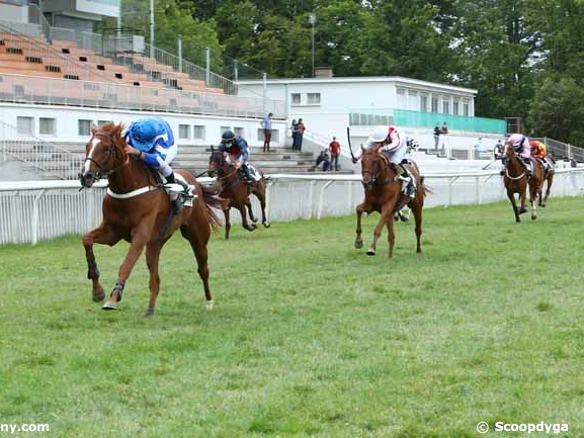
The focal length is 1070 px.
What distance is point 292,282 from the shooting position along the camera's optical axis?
13469 millimetres

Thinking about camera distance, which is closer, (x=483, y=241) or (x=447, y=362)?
(x=447, y=362)

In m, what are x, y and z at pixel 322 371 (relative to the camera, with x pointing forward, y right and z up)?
(7.90, 0.22, -1.12)

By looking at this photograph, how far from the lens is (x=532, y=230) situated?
21275mm

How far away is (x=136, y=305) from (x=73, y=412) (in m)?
4.72

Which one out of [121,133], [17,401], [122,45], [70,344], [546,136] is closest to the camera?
[17,401]

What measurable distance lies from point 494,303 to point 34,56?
85.1ft

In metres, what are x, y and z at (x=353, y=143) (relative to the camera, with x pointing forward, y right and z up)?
(46.17, 2.65, 3.26)

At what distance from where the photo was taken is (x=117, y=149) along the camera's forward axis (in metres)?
10.2

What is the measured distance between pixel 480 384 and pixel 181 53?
38769mm

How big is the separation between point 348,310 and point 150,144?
2632 millimetres

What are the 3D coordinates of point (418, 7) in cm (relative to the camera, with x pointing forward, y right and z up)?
(7137, 841, 1406)

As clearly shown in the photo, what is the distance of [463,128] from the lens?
5599cm

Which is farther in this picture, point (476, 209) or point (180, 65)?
point (180, 65)

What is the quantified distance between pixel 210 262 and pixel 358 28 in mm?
57750

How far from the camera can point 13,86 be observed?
30.0 meters

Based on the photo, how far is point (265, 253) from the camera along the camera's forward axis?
17.7 m

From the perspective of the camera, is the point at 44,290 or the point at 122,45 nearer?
the point at 44,290

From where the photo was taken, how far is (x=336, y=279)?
45.0 ft

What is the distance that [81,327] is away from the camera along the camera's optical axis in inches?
392

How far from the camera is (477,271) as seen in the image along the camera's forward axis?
14.2 metres

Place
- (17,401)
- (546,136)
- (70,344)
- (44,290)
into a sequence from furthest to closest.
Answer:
(546,136), (44,290), (70,344), (17,401)

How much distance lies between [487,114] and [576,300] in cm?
6525
